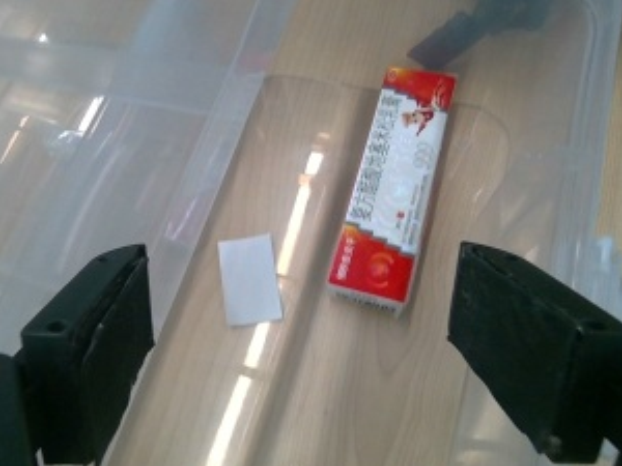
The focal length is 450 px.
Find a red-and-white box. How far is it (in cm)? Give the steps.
Pixel: (388, 210)
Edge pixels: (357, 179), (430, 196)
Span in pixels = sqrt((430 - 357)**2 + (196 - 179)**2) = 75 px
Physical span ~ 3.9 cm
Distance = focal length * physical span / span in pixels = 450 * 3.9 / 75 = 23.4 cm
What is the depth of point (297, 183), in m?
0.282
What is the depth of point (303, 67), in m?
0.315
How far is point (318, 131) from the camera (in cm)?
29.3
